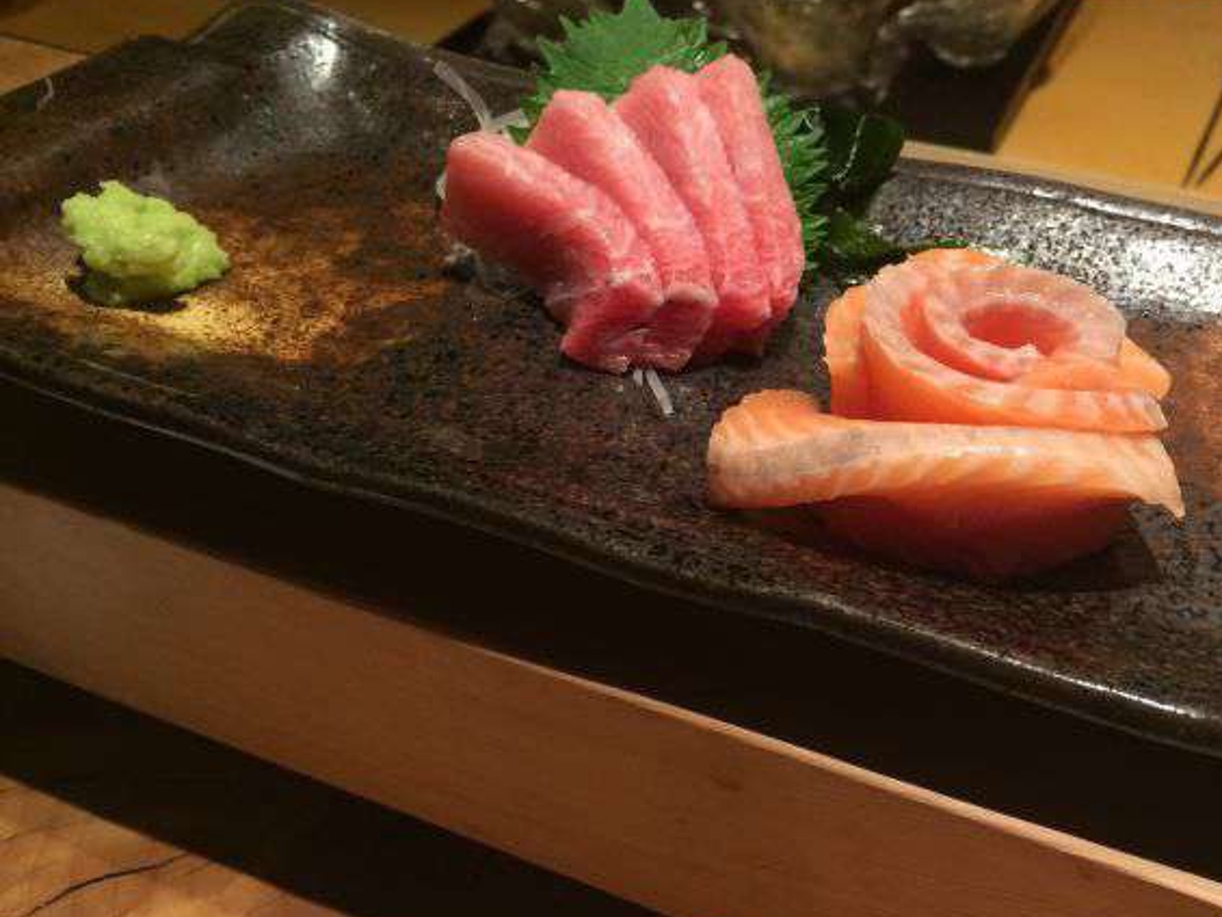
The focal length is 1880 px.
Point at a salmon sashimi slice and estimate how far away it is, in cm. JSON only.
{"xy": [939, 481], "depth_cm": 28.6}
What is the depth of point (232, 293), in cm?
35.0
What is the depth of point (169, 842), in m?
0.312
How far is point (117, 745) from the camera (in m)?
0.325
